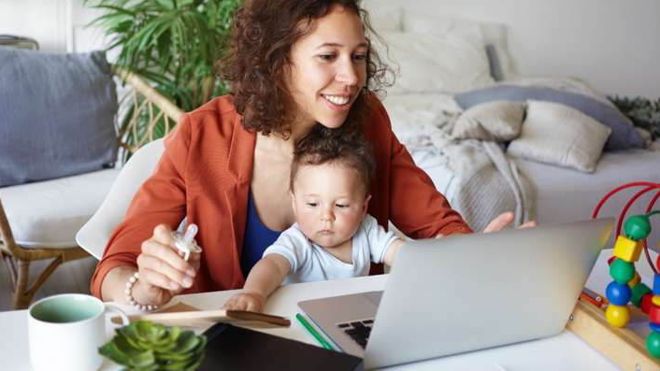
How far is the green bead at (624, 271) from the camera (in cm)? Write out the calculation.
Edge pixels: (609, 271), (635, 271)
Actual span: about 3.6 cm
Span in the image = 635 - 609 = 26 px
Focal length: about 810 px
Depth = focal length * actual span / span in the image = 810 * 3.6 / 26 = 112.2 cm
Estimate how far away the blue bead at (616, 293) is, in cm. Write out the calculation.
Edge pixels: (605, 293), (631, 293)
Actual span: about 3.6 cm
Span in the image = 631 - 605 = 26 px
Depth = focal length * actual span / span in the image = 810 * 3.6 / 26 = 112.2 cm
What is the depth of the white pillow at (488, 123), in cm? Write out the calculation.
Edge pixels: (455, 120), (522, 124)
Actual span: about 26.9 cm
Span in the image = sqrt((522 - 455)^2 + (124 - 120)^2) = 67 px
Depth = focal length * actual span / span in the image = 810 * 26.9 / 67 = 325.2 cm
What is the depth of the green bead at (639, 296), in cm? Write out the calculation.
Edge pixels: (646, 285), (632, 303)
Actual span: about 3.5 cm
Span in the image = sqrt((646 - 632)^2 + (303 - 285)^2) = 23 px
Depth = focal length * actual span / span in the image = 810 * 3.5 / 23 = 123.3 cm
